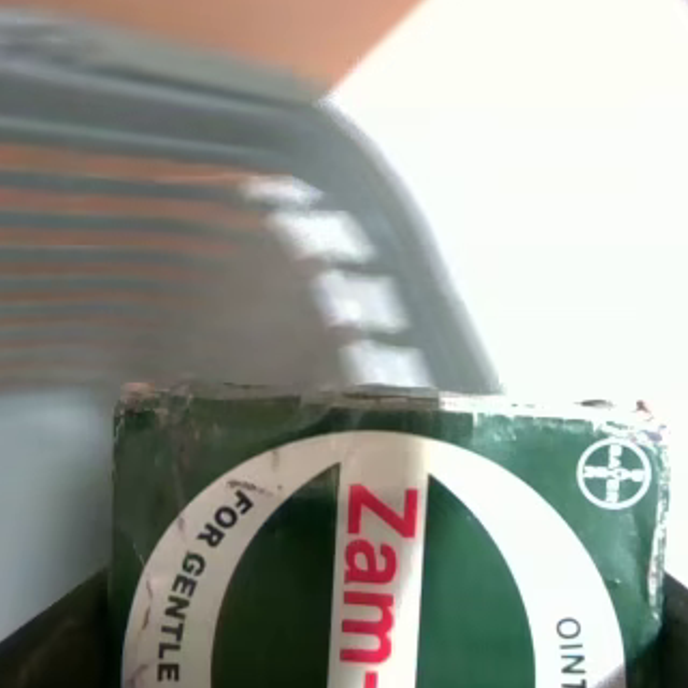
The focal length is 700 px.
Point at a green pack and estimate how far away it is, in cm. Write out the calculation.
Position in the image: (388, 575)
Opposite edges: (112, 563), (661, 573)
Size in the image = √((661 - 112)² + (573 - 563)²) = 549 px
Real size ≈ 6.0 cm
Depth = focal length · real size / size in the image = 700 · 6.0 / 549 = 7.7 cm
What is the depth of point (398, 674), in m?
0.07
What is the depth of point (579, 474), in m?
0.08
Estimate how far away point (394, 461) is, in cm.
7.6
